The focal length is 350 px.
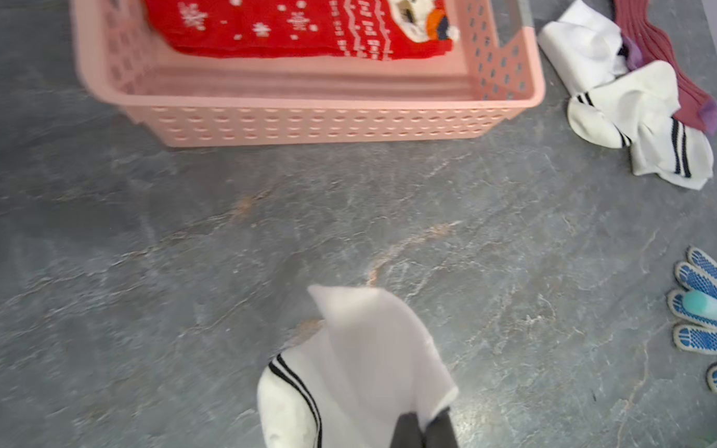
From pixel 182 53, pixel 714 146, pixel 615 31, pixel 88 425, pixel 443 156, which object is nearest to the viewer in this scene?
pixel 88 425

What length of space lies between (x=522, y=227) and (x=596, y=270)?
0.334ft

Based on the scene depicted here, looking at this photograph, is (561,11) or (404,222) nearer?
(404,222)

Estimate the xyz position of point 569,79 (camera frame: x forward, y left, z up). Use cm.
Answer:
(36.4, -23.6, 15.1)

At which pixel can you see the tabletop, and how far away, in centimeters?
(126, 252), 26.7 centimeters

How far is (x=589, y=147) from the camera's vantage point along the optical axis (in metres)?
0.373

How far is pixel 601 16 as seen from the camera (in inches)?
15.14

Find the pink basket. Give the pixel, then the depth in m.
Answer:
(321, 119), 0.254 m

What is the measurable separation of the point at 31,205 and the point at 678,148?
2.088 ft

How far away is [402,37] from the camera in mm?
311

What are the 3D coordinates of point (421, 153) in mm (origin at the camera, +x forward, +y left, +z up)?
(325, -61, 62)

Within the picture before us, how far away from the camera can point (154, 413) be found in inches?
9.97

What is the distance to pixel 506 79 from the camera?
0.965 feet

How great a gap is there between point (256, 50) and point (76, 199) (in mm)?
158

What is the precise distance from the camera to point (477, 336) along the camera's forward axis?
1.002ft

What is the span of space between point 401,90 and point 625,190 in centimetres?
29.1

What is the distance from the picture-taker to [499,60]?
0.302 meters

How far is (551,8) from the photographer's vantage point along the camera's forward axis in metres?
0.396

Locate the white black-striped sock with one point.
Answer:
(342,387)

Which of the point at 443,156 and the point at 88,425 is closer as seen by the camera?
the point at 88,425
